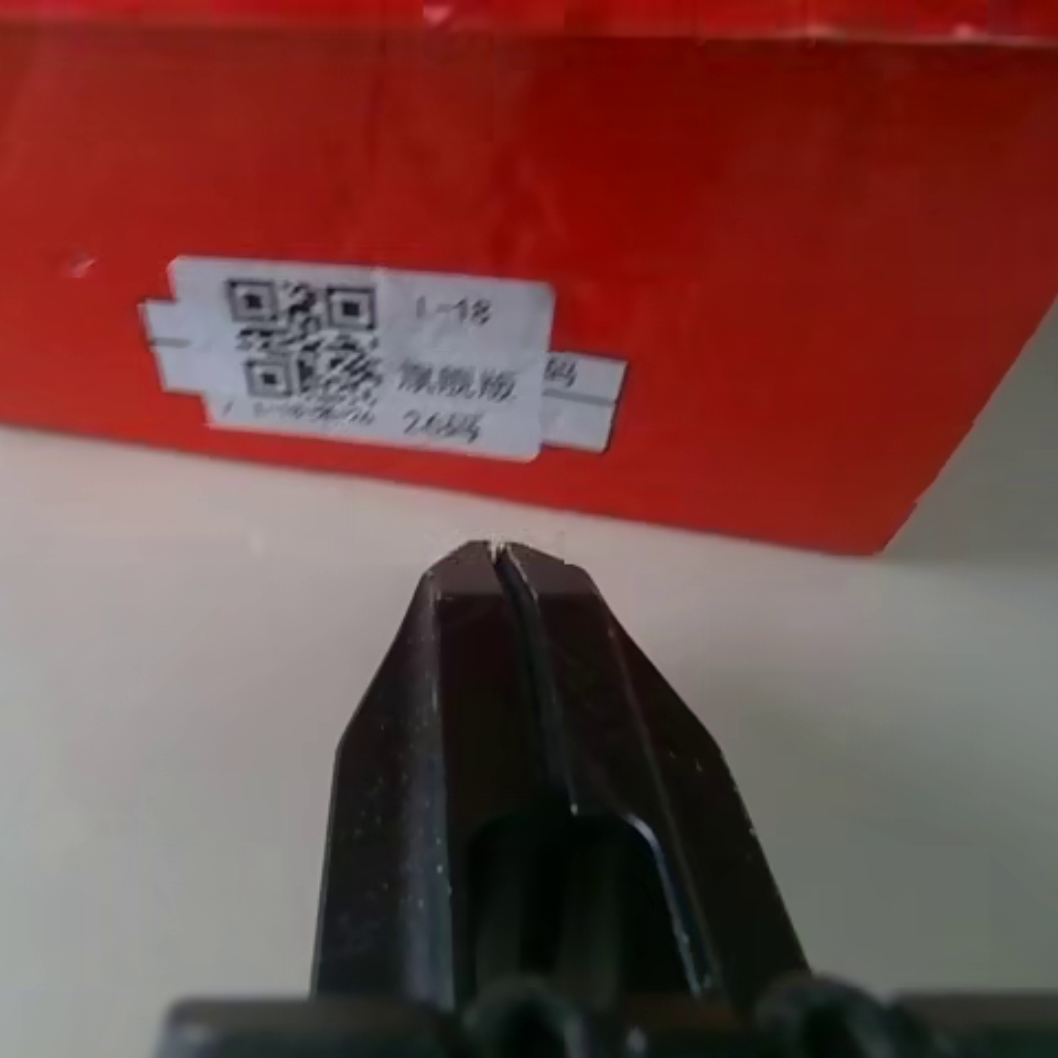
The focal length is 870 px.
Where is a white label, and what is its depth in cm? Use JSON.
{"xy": [382, 364], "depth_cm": 12.5}
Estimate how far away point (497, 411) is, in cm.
12.6
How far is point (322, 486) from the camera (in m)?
0.146
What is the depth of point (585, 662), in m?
0.071
